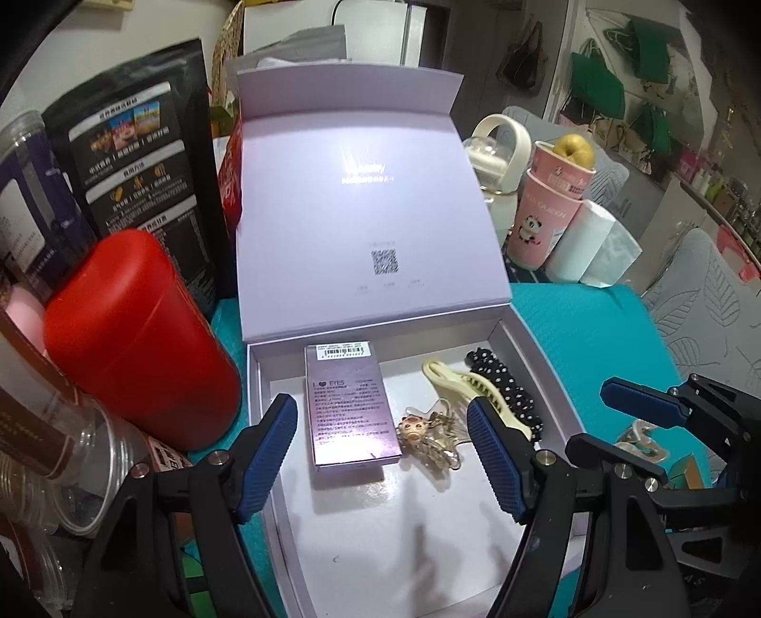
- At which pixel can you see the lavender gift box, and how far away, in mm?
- (538, 362), 215 millimetres
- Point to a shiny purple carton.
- (350, 409)
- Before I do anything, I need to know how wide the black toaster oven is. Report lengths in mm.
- I'd need a view that shows the black toaster oven, and this one doesn't.
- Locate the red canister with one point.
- (138, 342)
